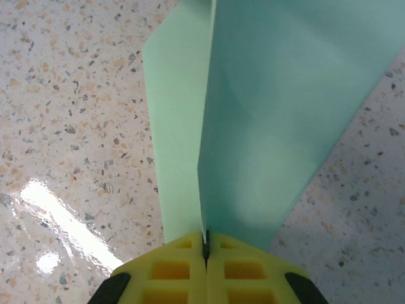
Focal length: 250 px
forward distance from fingertips along the tool axis to the paper seen at [271, 114] (centimetres):
3.6
sideways and up-down end effector shift to the paper seen at [271, 114] (centimetres):
2.8 to the right; 4.0 up
